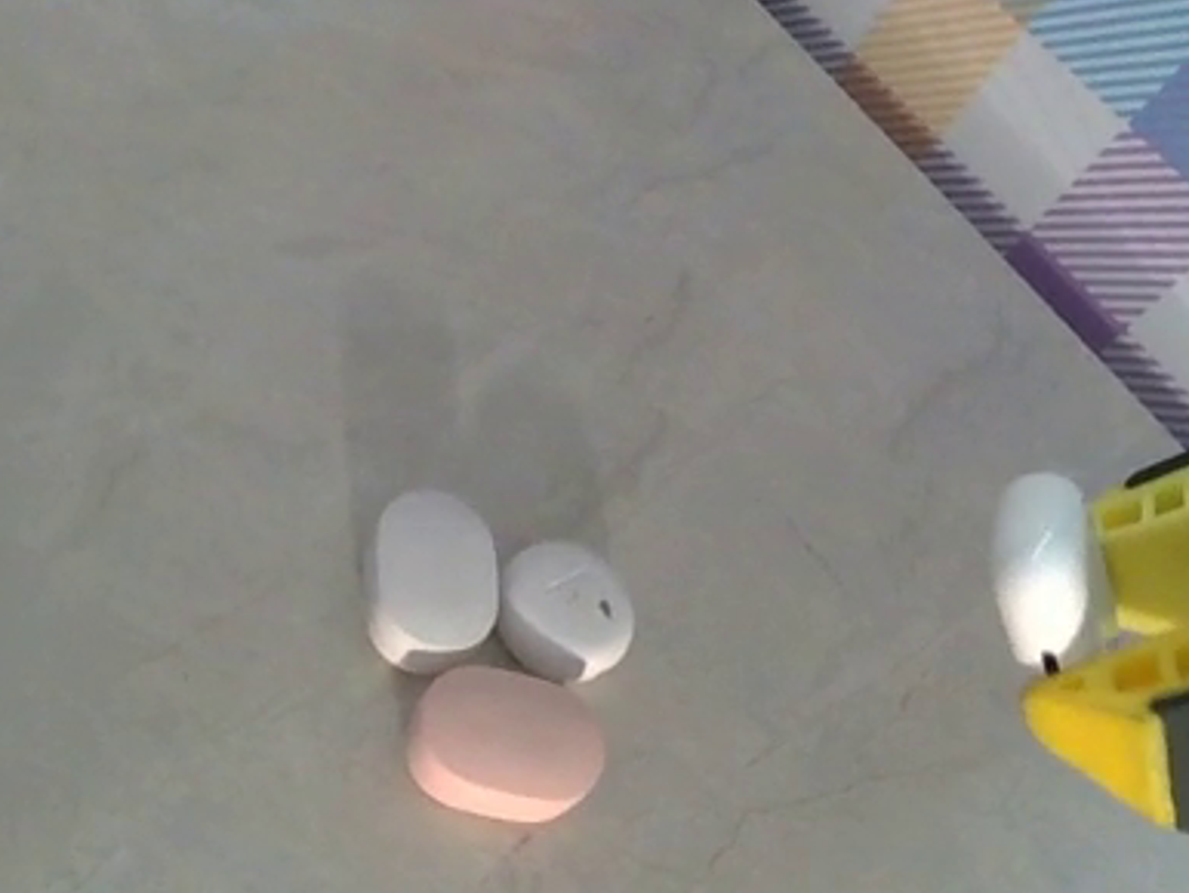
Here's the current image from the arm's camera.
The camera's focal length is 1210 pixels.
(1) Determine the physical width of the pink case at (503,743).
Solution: Edge to edge, the pink case at (503,743) spans 0.058m.
